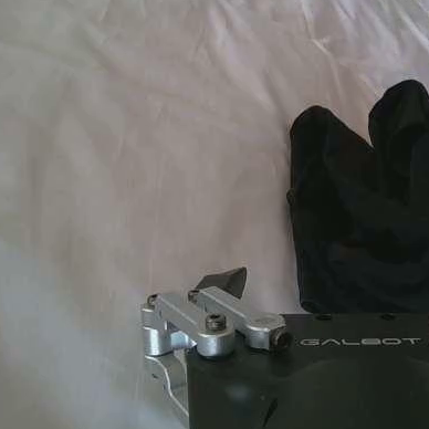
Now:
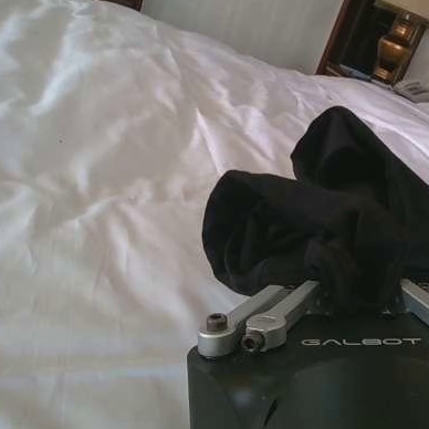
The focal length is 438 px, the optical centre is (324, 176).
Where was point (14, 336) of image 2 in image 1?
[128, 61]
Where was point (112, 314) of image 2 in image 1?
[207, 79]
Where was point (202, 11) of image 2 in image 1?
out of view
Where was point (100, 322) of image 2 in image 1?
[196, 80]
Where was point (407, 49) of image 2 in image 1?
out of view
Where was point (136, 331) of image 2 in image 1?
[226, 100]
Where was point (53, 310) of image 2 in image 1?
[159, 55]
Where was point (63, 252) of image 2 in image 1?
[168, 14]
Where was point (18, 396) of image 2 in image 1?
[131, 105]
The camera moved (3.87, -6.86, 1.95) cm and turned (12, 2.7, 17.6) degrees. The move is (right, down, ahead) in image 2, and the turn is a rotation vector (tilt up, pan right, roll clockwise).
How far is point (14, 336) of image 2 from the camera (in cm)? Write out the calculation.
Match in image 1: (128, 61)
Lens distortion: small
With the camera's turn undone = (128, 61) rotated by (-12, -2.7, -17.6) degrees = (95, 220)
Parallax in y = 220 − 336 = -116 px
Pixels from centre = 220 − 176 = 44 px
Depth = (focal length × move down − pixels from centre × move ahead) ÷ parallax = (438 × (-6.86) − 44 × 1.95) ÷ (-116) = (-3004.68 − 85.8) ÷ (-116) = -3090.48 ÷ (-116) = 26.6 cm
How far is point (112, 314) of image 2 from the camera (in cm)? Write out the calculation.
Match in image 1: (207, 79)
Lens distortion: small
With the camera's turn undone = (207, 79) rotated by (-12, -2.7, -17.6) degrees = (177, 213)
Parallax in y = 213 − 314 = -101 px
Pixels from centre = 213 − 176 = 37 px
Depth = (focal length × move down − pixels from centre × move ahead) ÷ parallax = (438 × (-6.86) − 37 × 1.95) ÷ (-101) = (-3004.68 − 72.15) ÷ (-101) = -3076.83 ÷ (-101) = 30.5 cm
